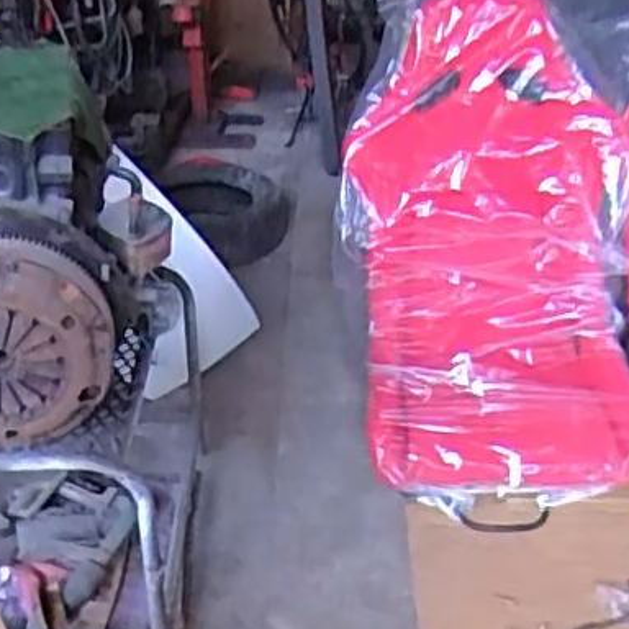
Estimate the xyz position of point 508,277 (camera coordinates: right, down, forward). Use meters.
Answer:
(0.419, -0.079, 2.102)

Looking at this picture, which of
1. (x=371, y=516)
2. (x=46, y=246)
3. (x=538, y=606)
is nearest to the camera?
(x=46, y=246)

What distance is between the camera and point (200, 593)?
6.100 ft

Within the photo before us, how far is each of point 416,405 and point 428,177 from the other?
50.1 cm

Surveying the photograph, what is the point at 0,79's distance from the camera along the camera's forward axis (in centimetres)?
142.4

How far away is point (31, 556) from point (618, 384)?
4.028ft

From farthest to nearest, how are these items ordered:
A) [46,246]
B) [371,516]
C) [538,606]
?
[371,516], [538,606], [46,246]

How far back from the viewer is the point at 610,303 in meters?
2.066

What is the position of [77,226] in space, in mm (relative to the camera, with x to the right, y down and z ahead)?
(-326, -120, 1268)

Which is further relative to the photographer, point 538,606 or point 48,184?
point 538,606

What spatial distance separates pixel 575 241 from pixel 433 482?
23.74 inches

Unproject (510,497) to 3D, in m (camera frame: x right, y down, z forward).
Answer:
(0.390, 0.369, 1.922)

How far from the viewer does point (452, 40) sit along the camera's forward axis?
1984 millimetres

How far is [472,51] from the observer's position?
198.9cm

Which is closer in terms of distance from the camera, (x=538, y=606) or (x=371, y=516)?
(x=538, y=606)

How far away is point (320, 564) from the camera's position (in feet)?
6.082

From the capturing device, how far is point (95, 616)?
164.3 centimetres

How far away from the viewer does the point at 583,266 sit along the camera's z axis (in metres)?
2.085

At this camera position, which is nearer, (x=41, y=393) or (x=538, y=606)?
(x=41, y=393)

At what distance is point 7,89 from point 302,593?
3.462ft

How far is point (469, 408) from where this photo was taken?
6.292ft

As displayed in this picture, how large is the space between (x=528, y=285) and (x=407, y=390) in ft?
1.243

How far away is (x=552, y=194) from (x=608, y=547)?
2.427ft
